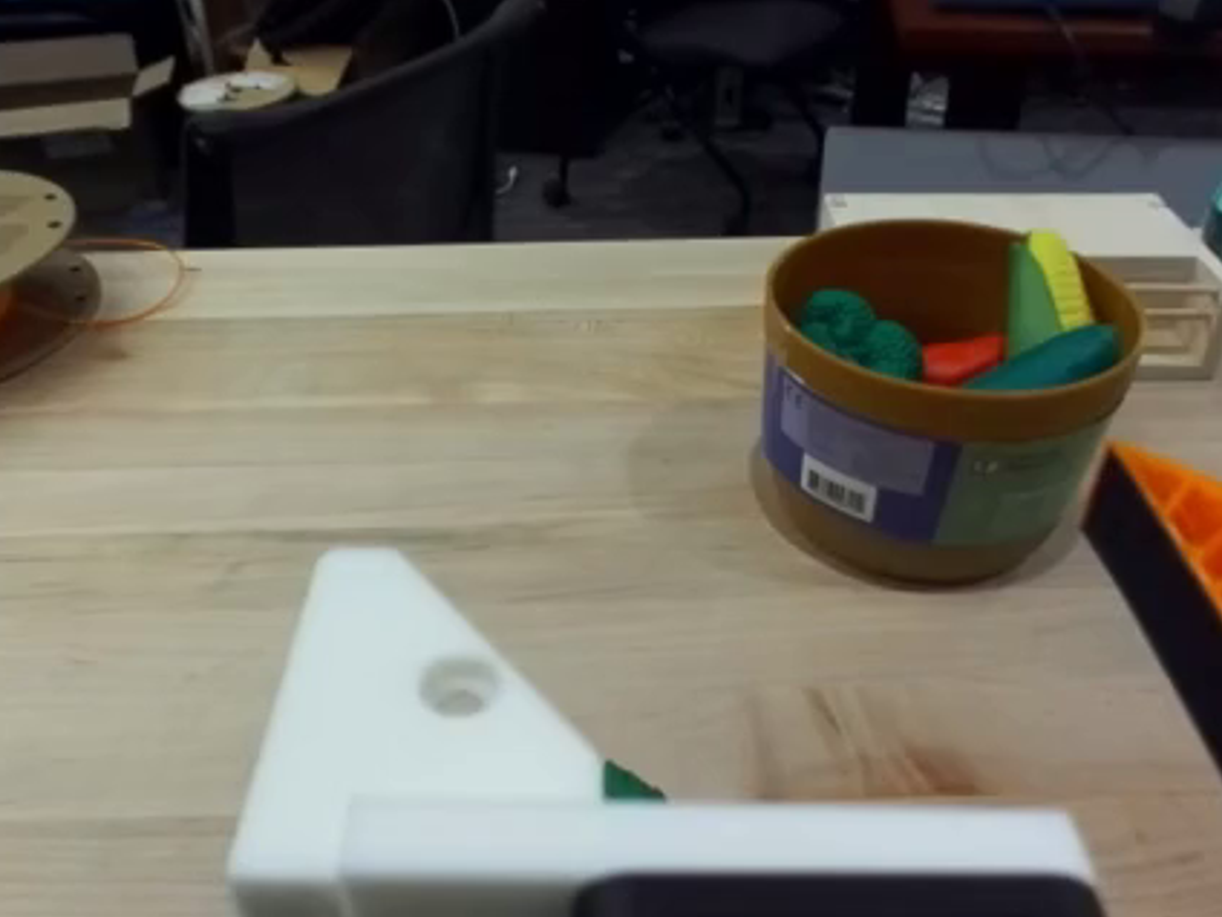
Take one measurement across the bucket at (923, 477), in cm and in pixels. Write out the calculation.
Physical size ≈ 12.2 cm
Edges: (764, 396), (1116, 408)
Apparent size = √((1116 − 764)² + (408 − 396)²) = 352 px
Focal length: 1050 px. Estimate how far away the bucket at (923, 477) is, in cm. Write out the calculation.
Depth = focal length × physical size / apparent size = 1050 × 12.2 / 352 = 36.4 cm
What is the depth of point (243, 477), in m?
0.48
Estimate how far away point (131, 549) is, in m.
0.44
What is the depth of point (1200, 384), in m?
0.52
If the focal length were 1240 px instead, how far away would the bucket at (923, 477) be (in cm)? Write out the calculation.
Depth = focal length × physical size / apparent size = 1240 × 12.2 / 352 = 43.0 cm
